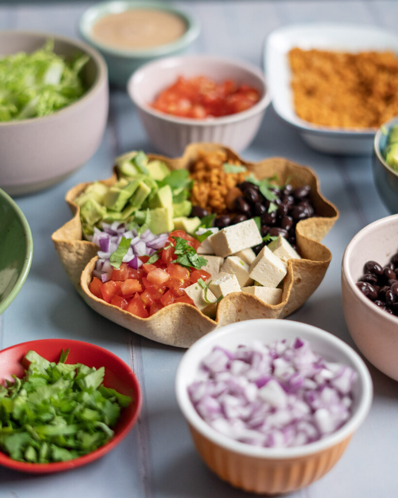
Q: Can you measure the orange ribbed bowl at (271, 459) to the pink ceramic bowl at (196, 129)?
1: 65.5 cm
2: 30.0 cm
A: 2
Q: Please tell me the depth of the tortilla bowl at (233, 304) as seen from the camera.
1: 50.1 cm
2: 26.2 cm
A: 1
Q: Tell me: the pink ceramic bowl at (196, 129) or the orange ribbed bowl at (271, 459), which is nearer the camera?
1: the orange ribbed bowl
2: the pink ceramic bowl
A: 1
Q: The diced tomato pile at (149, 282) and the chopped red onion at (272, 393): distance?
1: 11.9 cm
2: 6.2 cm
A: 1
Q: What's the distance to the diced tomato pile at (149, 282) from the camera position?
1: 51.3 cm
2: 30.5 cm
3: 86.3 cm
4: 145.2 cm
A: 1
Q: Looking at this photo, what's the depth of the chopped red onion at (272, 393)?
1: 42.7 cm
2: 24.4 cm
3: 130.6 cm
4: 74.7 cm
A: 1
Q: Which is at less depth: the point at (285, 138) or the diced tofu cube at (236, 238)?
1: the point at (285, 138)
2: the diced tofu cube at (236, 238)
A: 2
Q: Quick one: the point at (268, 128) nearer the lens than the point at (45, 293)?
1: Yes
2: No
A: 2
